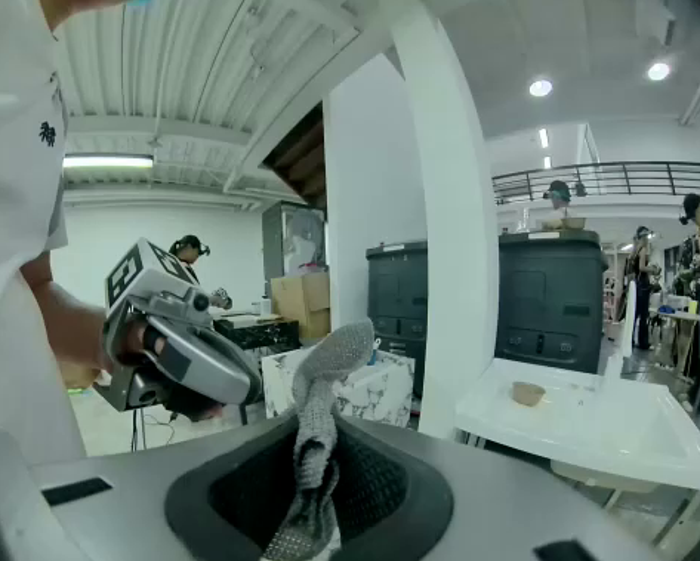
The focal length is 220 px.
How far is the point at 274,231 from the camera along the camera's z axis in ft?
7.310

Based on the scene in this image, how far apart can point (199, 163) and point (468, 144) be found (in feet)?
10.031

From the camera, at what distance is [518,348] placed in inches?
35.10

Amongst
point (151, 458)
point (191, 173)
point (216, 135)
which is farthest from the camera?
point (191, 173)

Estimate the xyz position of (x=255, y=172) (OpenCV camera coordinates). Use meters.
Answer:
(-1.155, -1.407, 2.592)

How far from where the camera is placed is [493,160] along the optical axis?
4313 millimetres

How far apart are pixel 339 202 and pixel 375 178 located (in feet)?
1.428

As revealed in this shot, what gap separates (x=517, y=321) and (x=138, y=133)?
3.058m

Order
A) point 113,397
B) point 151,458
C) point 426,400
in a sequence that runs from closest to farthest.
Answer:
1. point 151,458
2. point 113,397
3. point 426,400

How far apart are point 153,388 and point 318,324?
1.430 metres

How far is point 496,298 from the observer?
82.7 cm

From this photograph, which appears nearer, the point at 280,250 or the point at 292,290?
the point at 292,290

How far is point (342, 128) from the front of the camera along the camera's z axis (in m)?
1.496

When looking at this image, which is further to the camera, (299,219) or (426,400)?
(299,219)

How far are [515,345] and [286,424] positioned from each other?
1161mm

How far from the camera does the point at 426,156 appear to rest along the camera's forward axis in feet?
2.671

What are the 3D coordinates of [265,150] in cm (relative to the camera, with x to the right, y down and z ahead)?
(-86.2, -143.7, 218.3)

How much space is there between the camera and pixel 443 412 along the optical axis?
30.19 inches

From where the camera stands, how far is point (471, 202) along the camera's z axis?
28.08 inches

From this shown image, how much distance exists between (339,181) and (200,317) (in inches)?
58.03

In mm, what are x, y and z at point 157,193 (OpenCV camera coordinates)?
(-2505, -1270, 2299)

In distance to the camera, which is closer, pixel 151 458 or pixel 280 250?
pixel 151 458

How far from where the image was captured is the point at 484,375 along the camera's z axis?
71.2 cm
